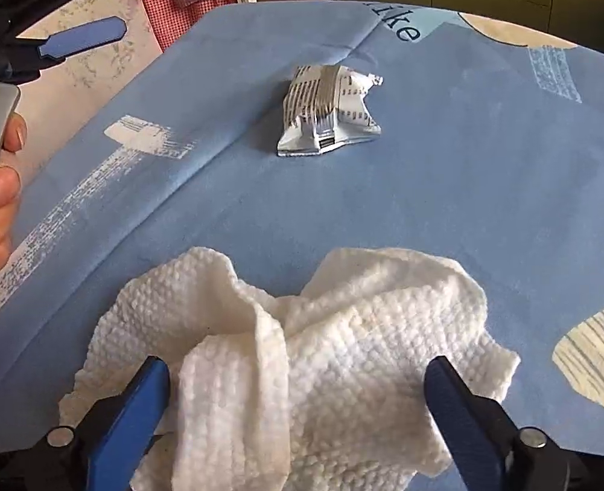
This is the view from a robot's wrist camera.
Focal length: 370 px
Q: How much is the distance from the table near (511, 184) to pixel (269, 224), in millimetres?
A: 127 mm
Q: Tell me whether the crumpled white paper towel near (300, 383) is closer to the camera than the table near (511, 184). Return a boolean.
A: true
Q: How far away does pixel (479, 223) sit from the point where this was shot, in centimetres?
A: 16 cm
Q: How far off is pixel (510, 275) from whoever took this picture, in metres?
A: 0.14 m
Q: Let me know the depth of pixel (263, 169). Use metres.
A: 0.20 m
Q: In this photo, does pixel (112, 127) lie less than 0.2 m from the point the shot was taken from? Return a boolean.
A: false
